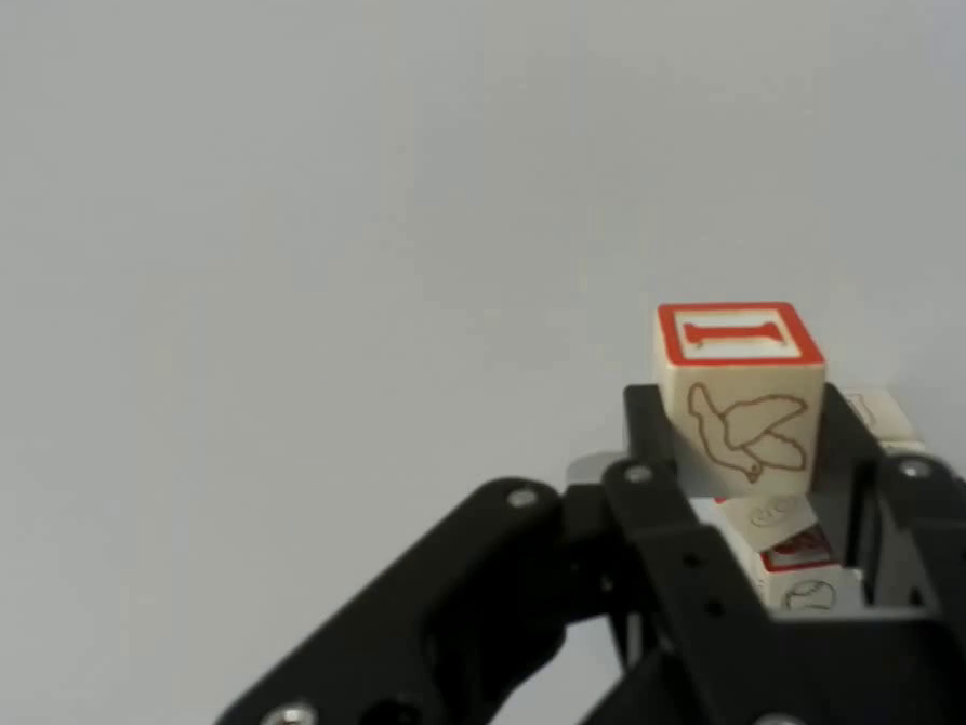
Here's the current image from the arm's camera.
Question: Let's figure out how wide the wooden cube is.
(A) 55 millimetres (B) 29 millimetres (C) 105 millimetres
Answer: B

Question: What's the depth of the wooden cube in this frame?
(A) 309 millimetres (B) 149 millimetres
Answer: B

